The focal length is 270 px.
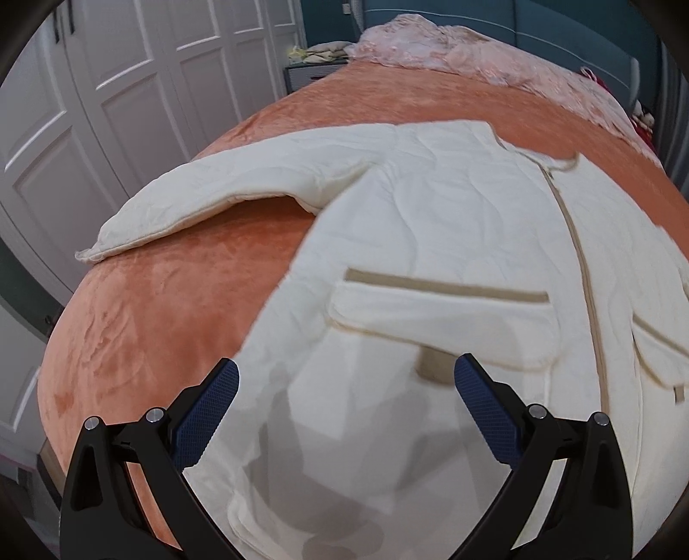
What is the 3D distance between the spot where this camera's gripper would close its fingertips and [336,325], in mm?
35

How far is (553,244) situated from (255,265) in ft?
0.909

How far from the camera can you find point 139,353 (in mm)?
170

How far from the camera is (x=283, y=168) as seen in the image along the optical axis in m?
0.231

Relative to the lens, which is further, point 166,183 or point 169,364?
point 166,183

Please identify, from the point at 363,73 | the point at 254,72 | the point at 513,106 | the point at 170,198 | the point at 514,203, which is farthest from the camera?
the point at 254,72

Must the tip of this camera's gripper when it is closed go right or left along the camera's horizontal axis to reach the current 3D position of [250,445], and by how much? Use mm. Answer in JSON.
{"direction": "left", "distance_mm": 51}

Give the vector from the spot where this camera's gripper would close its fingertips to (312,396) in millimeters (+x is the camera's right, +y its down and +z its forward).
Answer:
(-16, 28, 5)

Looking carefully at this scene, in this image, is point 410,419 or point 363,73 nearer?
point 410,419

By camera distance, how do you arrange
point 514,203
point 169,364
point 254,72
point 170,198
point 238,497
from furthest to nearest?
1. point 254,72
2. point 170,198
3. point 514,203
4. point 169,364
5. point 238,497

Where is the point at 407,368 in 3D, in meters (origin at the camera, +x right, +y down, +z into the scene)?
(0.035, 0.047, 0.137)

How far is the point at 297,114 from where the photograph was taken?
1.487 feet

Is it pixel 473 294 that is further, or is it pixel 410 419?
pixel 473 294

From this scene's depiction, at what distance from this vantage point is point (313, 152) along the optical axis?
0.258 m

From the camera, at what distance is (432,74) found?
2.484ft

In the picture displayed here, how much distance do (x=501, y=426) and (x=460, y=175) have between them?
0.266 metres

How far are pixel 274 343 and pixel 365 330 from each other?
5.8 cm

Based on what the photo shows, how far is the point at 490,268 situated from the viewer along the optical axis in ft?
0.600

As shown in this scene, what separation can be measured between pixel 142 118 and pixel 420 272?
1.122 meters

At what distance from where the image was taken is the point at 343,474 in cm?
10.5

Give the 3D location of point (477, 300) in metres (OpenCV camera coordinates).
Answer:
(0.091, 0.013, 0.164)

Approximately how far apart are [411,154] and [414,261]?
159 mm

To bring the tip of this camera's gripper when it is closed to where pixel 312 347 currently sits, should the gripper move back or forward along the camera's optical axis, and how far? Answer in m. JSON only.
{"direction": "forward", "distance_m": 0.028}

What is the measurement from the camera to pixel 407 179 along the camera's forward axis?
247 millimetres

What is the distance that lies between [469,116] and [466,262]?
446 millimetres

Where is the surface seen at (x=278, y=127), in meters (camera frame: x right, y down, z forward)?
(-0.115, -0.275, 0.410)

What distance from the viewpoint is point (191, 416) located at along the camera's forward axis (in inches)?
2.62
